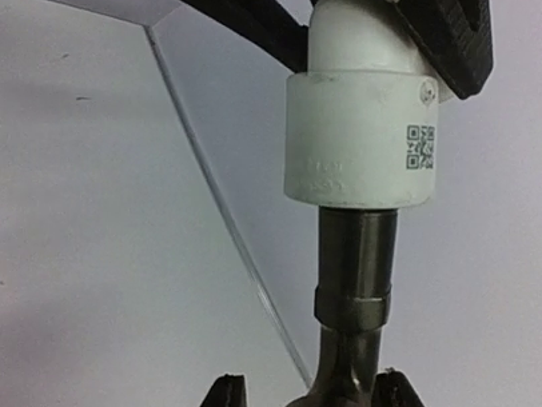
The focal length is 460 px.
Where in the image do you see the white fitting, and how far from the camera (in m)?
(363,131), 0.091 m

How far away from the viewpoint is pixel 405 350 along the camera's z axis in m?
0.64

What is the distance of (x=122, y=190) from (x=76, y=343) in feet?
0.66

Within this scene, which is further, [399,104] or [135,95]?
[135,95]

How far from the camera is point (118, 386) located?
39.9cm

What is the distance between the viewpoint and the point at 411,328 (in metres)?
0.64

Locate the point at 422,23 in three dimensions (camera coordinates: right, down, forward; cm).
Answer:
(3.0, -3.6, 8.3)

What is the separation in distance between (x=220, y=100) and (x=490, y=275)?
1.567 feet

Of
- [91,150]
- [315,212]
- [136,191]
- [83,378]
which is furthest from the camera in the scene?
[315,212]

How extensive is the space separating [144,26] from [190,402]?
1.943ft

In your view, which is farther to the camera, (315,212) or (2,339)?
(315,212)

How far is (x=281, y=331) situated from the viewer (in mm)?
685

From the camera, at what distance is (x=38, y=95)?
0.46 meters

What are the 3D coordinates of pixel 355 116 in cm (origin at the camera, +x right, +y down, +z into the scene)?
(1.7, -1.8, 9.1)

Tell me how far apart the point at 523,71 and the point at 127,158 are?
0.53m

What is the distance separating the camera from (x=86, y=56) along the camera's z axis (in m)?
0.56

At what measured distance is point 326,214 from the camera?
0.10 m

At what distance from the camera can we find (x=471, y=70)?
0.09 m

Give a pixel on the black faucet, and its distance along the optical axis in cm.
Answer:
(355, 271), 9.7 cm
